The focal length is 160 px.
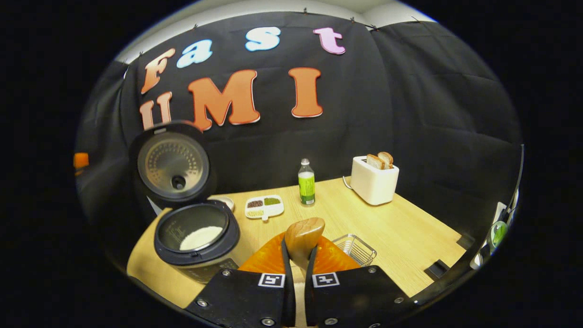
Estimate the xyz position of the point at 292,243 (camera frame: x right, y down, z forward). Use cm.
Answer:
(0.1, 6.6, 9.7)

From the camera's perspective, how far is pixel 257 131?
71.9cm

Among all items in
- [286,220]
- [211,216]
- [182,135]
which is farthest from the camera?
[286,220]

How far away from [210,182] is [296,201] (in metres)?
0.398

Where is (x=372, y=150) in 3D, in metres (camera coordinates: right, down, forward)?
(0.510, -0.098, 0.858)

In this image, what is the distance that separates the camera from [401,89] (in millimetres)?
639

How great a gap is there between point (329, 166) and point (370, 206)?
378 millimetres

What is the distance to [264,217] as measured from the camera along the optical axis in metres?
0.532

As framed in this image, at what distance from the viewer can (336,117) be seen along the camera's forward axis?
0.754 metres

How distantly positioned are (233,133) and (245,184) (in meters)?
0.315

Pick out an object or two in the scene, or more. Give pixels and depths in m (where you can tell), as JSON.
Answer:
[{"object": "rounded wooden spoon", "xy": [304, 237], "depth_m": 0.098}, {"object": "basket", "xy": [356, 249]}, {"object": "toaster", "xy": [374, 180], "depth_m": 0.485}, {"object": "rice cooker", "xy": [196, 239], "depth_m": 0.323}, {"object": "bottle", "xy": [305, 182], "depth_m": 0.563}]

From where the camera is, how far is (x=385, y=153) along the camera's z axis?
510 millimetres

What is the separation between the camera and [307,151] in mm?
800

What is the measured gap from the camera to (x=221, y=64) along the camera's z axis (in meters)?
0.552

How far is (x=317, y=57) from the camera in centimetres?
62.0

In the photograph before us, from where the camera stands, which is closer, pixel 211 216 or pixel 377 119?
pixel 211 216

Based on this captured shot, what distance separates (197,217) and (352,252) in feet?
1.474
